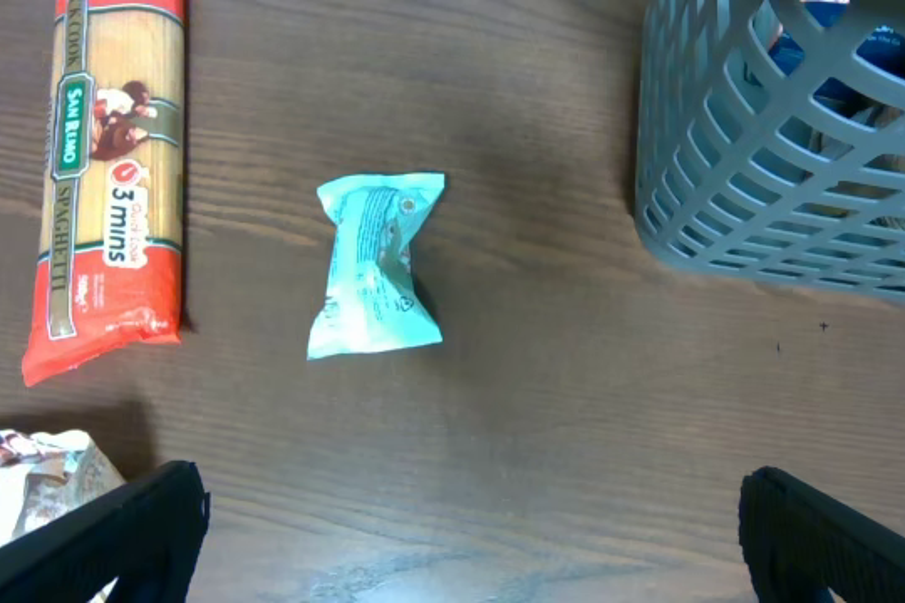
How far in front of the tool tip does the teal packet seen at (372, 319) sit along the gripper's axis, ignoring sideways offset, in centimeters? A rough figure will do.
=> 21 centimeters.
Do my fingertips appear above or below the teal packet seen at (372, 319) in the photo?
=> The fingertips appear below the teal packet seen at (372, 319) in the photo.
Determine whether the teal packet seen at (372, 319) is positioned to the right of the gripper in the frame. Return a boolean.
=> false
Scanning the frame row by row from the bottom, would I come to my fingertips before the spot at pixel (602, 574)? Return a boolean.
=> False.
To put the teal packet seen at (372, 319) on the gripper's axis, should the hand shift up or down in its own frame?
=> It's down.
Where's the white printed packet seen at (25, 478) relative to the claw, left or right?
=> Left, that's it.
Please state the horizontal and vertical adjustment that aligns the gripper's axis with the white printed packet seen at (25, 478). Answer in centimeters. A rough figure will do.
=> You'd move 24 centimeters left and 14 centimeters down.
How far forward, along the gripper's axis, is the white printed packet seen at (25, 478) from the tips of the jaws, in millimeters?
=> The white printed packet seen at (25, 478): 147 millimeters.
